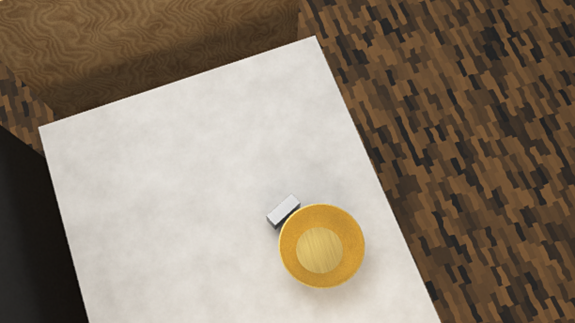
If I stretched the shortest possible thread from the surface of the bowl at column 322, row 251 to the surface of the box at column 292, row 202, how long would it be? about 1.5 cm
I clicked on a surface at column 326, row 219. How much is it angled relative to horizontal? about 57°
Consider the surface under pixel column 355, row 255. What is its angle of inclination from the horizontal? about 61°
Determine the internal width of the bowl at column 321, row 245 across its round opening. about 16.5 cm
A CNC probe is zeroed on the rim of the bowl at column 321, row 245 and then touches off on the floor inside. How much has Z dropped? about 5.8 cm
